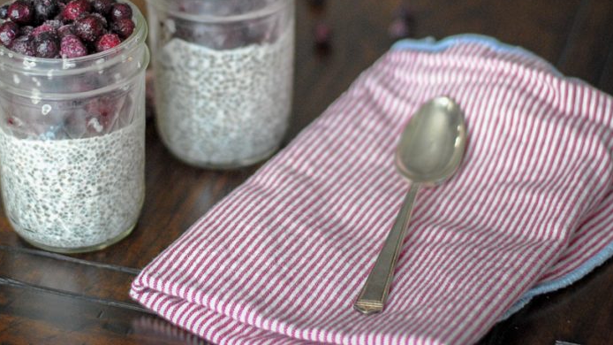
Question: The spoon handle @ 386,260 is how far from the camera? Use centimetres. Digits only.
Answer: 82.8

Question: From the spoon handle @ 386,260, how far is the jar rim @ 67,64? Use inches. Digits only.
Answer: 6.4

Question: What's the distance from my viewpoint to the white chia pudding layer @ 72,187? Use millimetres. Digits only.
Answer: 842

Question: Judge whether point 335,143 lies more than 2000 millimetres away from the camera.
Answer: No.

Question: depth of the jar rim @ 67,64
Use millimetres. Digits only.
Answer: 812

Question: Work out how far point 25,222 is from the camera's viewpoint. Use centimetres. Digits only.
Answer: 86.0

